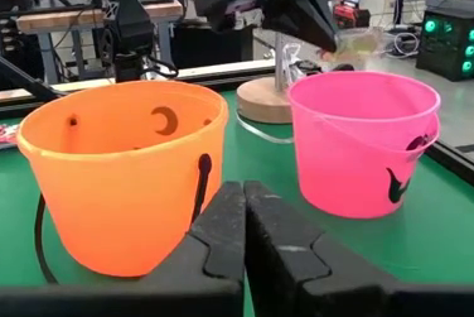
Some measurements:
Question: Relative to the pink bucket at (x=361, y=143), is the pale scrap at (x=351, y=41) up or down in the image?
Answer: up

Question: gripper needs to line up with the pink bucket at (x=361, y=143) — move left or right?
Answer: right

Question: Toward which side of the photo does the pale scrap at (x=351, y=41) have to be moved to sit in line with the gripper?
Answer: left

